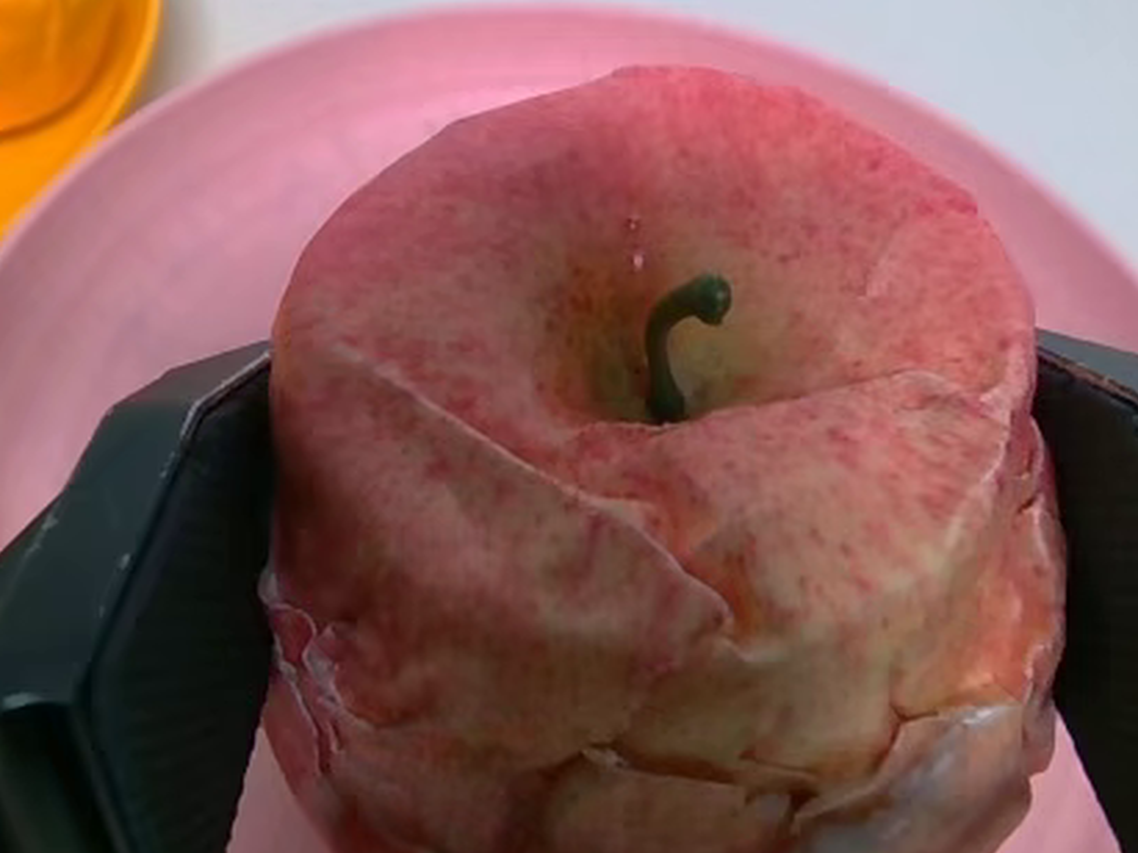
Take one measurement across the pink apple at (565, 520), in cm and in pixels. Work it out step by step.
True size: about 5.6 cm
Endpoints: (275, 520), (1056, 520)
Size in pixels = 1056 - 275 = 781 px
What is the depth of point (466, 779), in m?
0.07
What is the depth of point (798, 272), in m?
0.09
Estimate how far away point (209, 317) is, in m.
0.18
